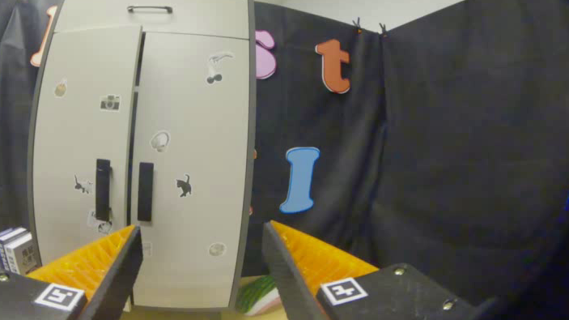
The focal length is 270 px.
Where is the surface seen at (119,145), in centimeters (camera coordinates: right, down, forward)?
(-28.4, -2.2, 38.4)

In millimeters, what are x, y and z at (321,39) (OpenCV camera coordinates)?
(211, -612, 1090)

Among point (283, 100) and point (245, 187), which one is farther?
point (283, 100)

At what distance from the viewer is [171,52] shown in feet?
1.490

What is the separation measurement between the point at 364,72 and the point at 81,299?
4.359ft

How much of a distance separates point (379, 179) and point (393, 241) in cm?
34.4

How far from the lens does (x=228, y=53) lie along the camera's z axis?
0.516 meters

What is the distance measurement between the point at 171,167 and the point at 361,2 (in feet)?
6.105

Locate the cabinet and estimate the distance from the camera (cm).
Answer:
(140,162), 43.3 cm

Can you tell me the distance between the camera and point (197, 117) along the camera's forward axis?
0.487 m

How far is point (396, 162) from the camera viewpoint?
1.134 meters

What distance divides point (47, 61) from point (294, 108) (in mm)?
875

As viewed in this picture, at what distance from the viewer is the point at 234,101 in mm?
525

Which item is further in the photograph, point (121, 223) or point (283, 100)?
point (283, 100)

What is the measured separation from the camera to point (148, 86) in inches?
17.14

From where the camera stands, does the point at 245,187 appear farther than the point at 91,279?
Yes

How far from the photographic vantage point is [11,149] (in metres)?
0.508

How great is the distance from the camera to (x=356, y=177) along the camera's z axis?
1.166 metres
